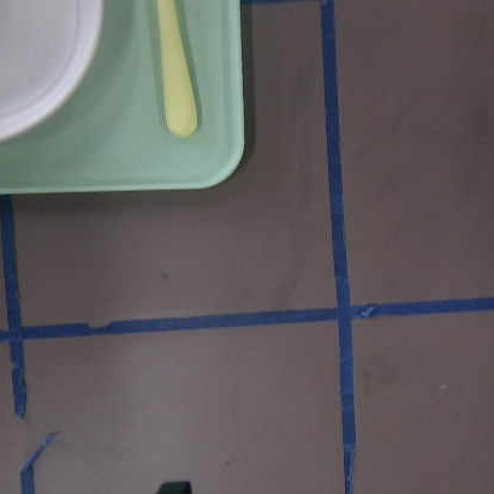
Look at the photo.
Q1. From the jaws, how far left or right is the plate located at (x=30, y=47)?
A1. 8.7in to the left.

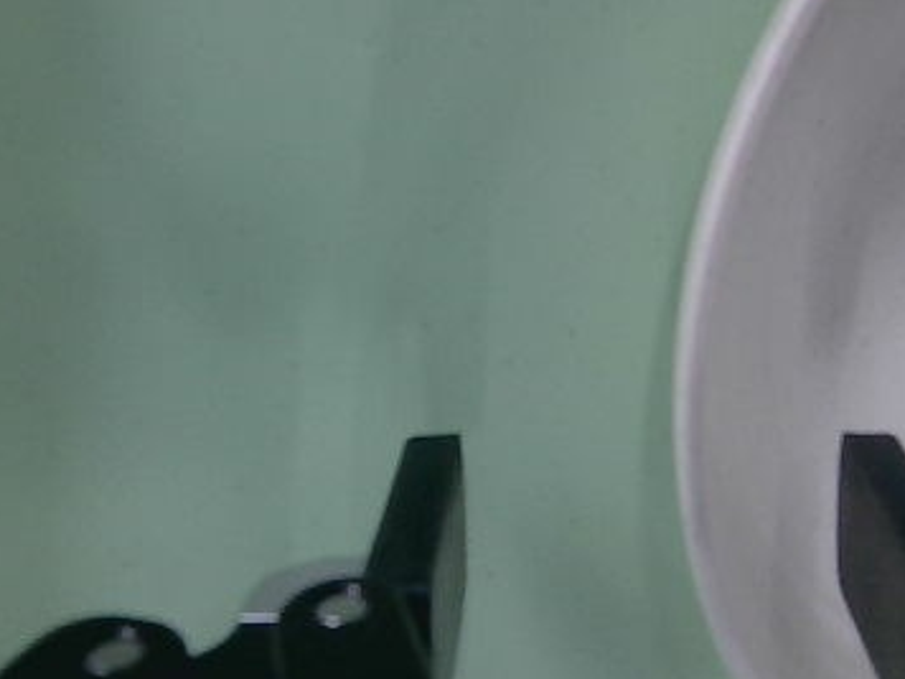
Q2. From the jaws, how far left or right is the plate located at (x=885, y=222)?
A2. 1.4in to the right.

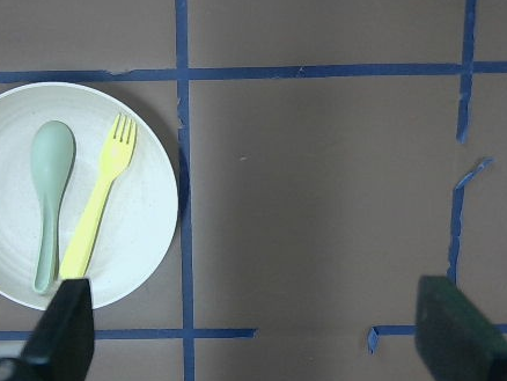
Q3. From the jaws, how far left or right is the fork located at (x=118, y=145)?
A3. 3.9in to the left.

